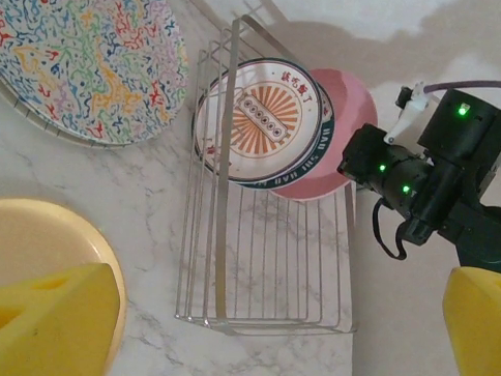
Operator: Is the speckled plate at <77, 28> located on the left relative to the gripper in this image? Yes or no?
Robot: yes
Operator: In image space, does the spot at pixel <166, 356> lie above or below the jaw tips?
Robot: below
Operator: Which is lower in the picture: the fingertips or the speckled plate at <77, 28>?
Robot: the fingertips
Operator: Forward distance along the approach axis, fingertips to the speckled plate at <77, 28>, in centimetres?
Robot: approx. 37.7 cm
